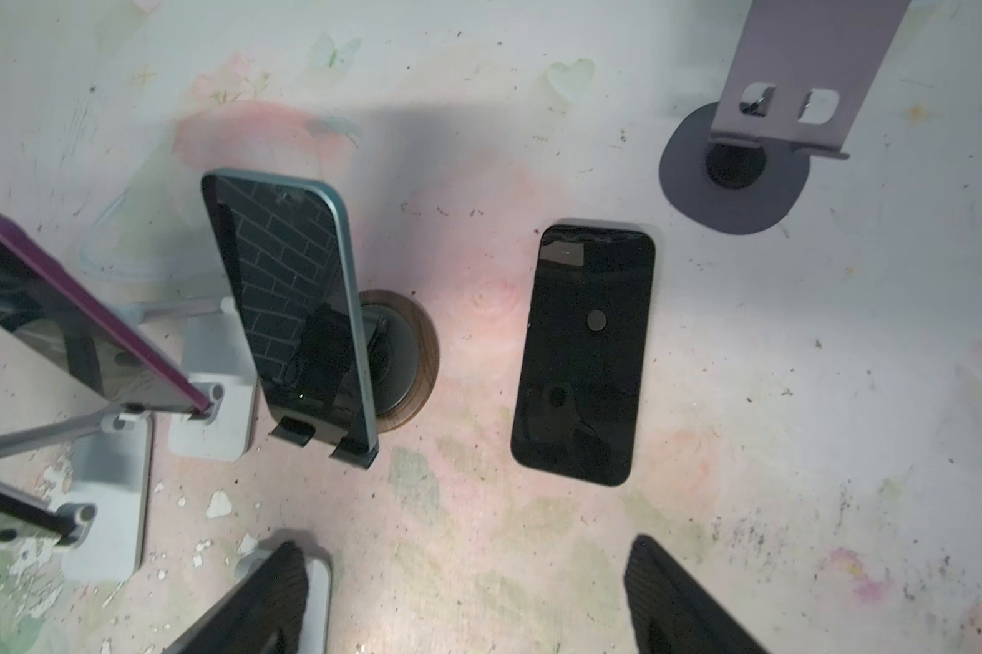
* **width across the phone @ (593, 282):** 7.1cm.
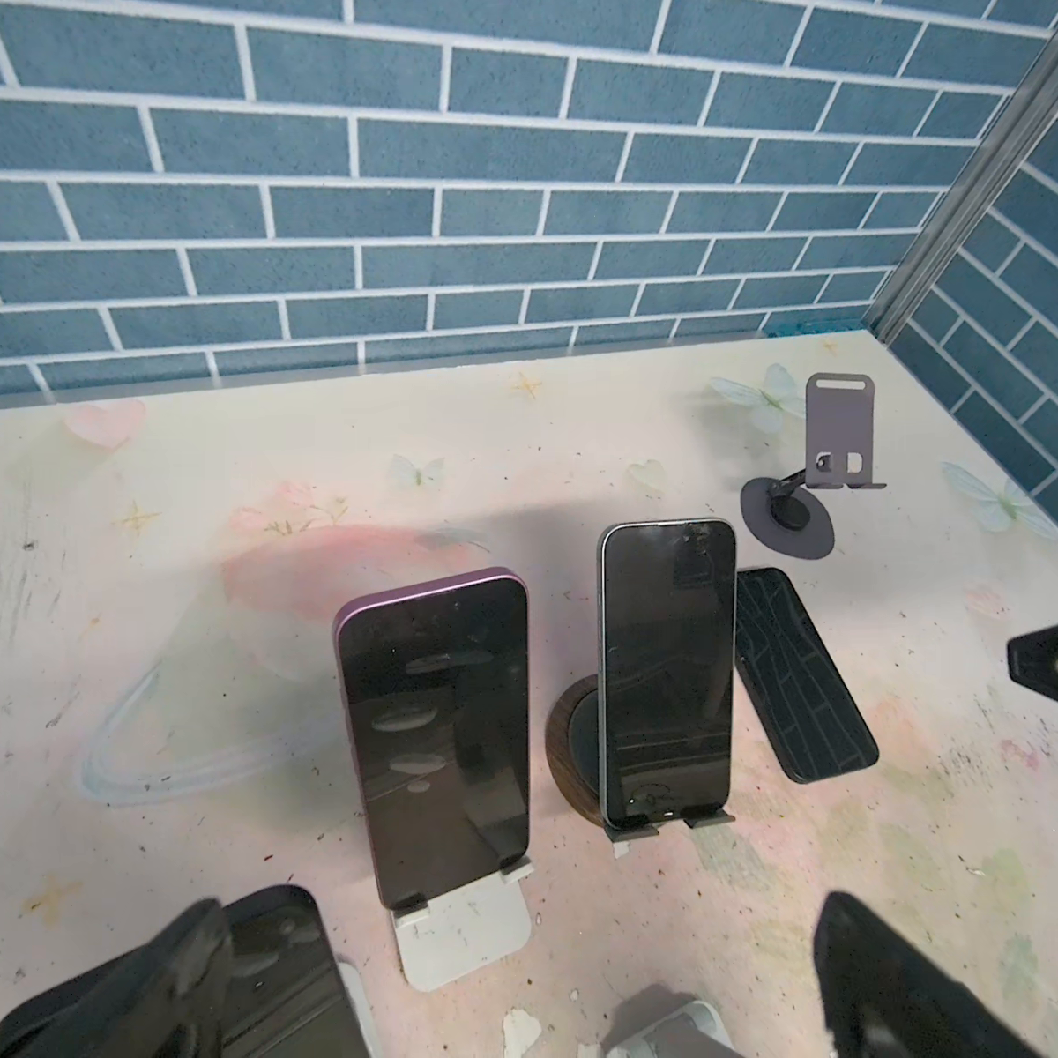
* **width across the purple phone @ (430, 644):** 6.9cm.
